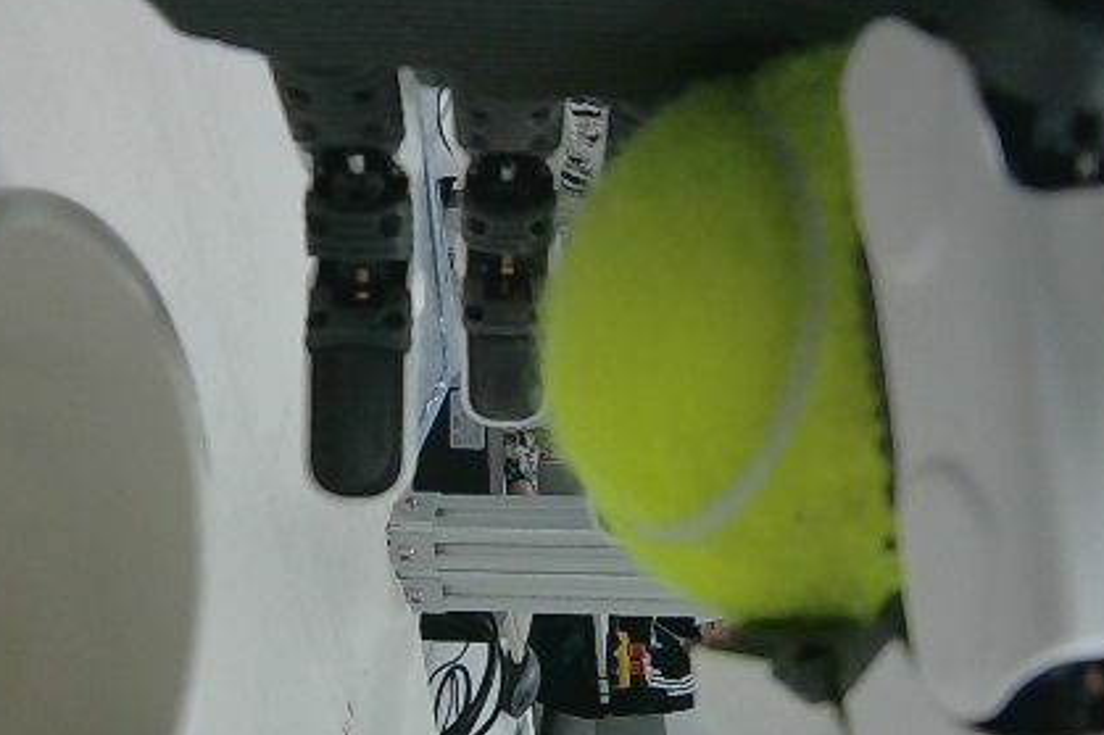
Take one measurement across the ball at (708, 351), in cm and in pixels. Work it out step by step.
True span ≈ 4.3 cm
Endpoints: (684, 96), (734, 620)
Span in pixels = sqrt((734 - 684)^2 + (620 - 96)^2) = 526 px
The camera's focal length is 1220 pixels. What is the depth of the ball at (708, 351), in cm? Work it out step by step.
Distance = focal length * true span / span in pixels = 1220 * 4.3 / 526 = 10.0 cm
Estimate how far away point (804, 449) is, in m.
0.09
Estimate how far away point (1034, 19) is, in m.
0.07
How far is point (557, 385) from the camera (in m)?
0.11
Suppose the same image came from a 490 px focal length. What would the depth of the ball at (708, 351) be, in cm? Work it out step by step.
Distance = focal length * true span / span in pixels = 490 * 4.3 / 526 = 4.0 cm
